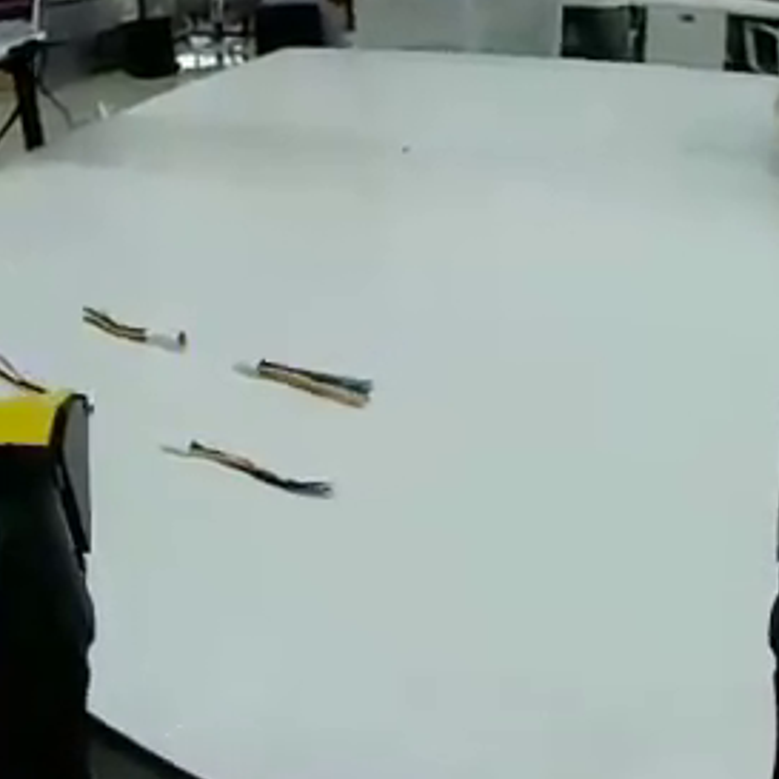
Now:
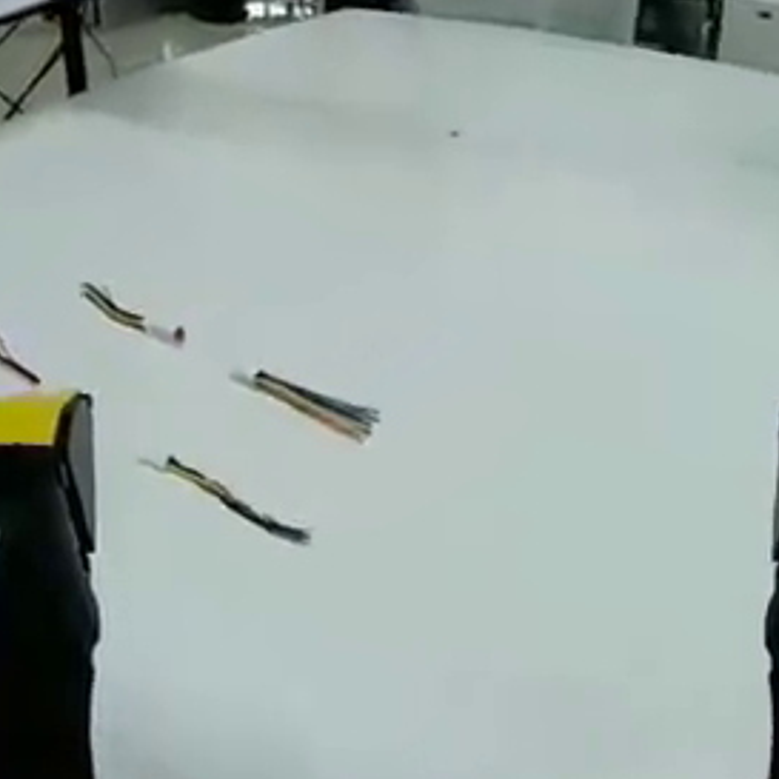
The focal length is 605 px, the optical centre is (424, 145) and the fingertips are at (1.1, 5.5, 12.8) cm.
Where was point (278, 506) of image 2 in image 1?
[299, 469]
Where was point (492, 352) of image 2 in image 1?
[466, 324]
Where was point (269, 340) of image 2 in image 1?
[263, 336]
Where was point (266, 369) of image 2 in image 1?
[269, 359]
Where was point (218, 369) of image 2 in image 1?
[221, 364]
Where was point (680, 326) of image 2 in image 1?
[633, 291]
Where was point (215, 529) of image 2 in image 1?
[241, 496]
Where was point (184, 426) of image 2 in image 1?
[195, 416]
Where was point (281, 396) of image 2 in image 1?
[284, 380]
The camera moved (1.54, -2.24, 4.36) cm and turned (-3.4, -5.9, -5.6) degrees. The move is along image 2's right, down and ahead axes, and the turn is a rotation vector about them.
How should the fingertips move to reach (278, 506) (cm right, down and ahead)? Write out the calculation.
Match in image 1: (299, 469)
Lens distortion: too large to triangulate
Depth by eye: about 21.9 cm
Right of the camera: about -6.2 cm
Down from the camera: about 15.4 cm
From the fingertips = (right, down, depth) - fingertips = (-6.2, 15.4, 21.9) - (1.1, 5.5, 12.8) = (-7.3, 9.9, 9.1) cm
Between the fingers? no
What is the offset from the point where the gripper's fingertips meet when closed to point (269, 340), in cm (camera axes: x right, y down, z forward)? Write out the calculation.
Match in image 1: (263, 336)
Lens distortion: small
Corrected for the turn = (263, 336) rotated by (3.4, 5.9, 5.6) degrees = (315, 280)
Parallax in y = 280 - 340 = -60 px
Pixels from centre = 280 - 145 = 135 px
Depth = (focal length * move down - pixels from centre * move ahead) / parallax = (605 * (-2.24) - 135 * 4.36) / (-60) = (-1355.2 - 588.6) / (-60) = -1943.8 / (-60) = 32.4 cm
Right of the camera: about -8.9 cm
Down from the camera: about 11.2 cm
From the fingertips = (right, down, depth) - fingertips = (-8.9, 11.2, 32.4) - (1.1, 5.5, 12.8) = (-10.0, 5.7, 19.6) cm
Between the fingers? no
